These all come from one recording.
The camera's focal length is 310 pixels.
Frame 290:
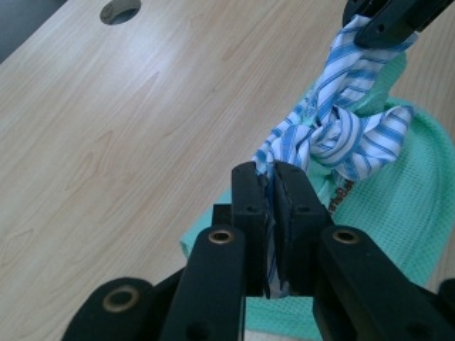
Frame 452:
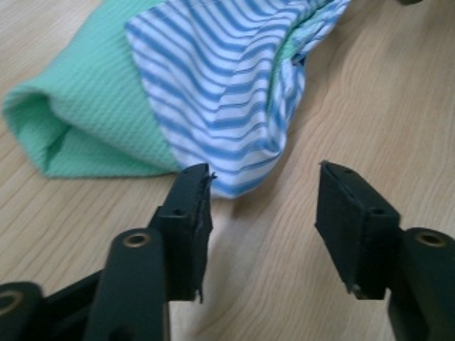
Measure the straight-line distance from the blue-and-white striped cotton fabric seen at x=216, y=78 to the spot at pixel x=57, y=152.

8.7 cm

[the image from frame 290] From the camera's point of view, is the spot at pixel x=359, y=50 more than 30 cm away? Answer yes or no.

no

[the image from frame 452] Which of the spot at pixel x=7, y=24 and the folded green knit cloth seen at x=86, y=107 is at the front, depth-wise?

the folded green knit cloth seen at x=86, y=107

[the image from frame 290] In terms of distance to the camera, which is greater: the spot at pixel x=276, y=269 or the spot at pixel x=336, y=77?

the spot at pixel x=336, y=77

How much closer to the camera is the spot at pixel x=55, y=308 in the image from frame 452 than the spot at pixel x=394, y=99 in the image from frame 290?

16.0 cm

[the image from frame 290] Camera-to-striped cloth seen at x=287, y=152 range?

10.7 cm

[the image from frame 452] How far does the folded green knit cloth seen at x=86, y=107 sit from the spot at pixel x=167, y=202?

7.5 cm

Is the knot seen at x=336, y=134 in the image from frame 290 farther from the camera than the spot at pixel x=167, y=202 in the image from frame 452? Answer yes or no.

yes

